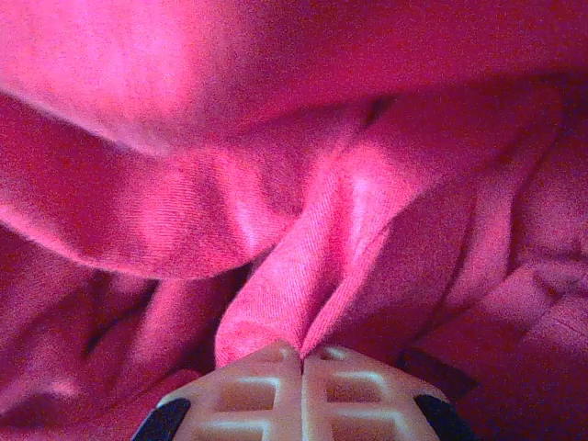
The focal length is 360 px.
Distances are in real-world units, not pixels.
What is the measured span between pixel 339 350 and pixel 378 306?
14mm

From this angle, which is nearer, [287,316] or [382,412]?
[382,412]

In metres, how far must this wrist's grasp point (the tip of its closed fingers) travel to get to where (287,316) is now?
0.019

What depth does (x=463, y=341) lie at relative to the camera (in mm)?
97

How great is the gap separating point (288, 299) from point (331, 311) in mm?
10

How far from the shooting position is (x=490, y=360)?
0.093 meters

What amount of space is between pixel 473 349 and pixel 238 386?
0.064m

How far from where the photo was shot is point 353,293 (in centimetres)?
7.9

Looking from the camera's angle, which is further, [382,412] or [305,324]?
[305,324]

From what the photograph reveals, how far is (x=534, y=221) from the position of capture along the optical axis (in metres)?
0.098

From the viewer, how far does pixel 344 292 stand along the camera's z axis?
0.261 feet

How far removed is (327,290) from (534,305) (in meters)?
0.058

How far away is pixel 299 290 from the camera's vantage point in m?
0.080

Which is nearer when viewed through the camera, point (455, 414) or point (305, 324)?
point (455, 414)

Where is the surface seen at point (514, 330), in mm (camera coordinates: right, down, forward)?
(58, 29, 95)

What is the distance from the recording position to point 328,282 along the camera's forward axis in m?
0.082

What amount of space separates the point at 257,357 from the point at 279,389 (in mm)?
14

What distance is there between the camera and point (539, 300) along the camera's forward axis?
0.094m

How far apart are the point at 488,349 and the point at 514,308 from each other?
13 mm

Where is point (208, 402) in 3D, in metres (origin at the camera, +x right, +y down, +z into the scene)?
(-0.016, 0.032, 0.063)

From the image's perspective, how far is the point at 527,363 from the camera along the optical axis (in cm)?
9.0

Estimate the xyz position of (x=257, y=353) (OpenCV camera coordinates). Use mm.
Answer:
(-9, 30, 82)

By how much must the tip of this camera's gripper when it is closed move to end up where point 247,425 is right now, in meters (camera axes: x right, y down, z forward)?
(-0.009, -0.002, -0.035)
